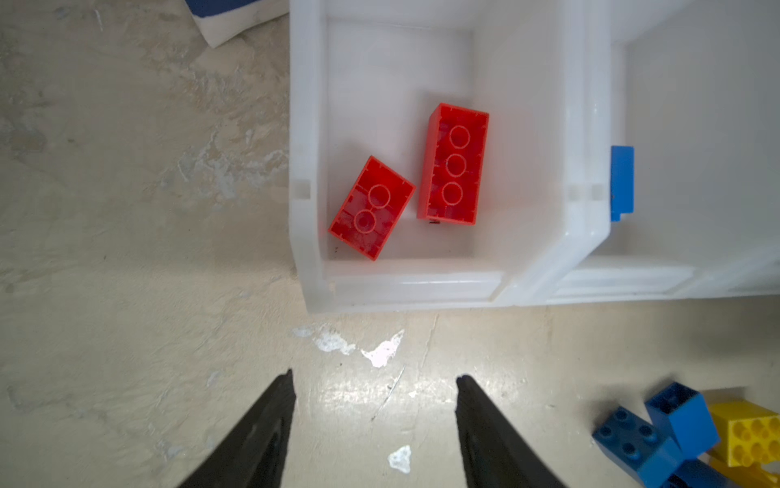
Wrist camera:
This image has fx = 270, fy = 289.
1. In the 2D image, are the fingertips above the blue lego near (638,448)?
Yes.
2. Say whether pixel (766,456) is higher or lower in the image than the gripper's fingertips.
In the image, pixel (766,456) appears lower than the gripper's fingertips.
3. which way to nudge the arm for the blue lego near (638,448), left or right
Right, I think.
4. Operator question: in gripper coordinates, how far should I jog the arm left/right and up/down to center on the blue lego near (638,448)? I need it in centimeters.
It's 17.1 centimeters right and 10.7 centimeters down in the gripper's frame.
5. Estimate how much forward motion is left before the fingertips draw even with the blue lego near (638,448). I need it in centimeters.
Still 3.8 centimeters.
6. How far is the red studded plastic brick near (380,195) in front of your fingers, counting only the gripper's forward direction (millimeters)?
Close to 91 millimeters.
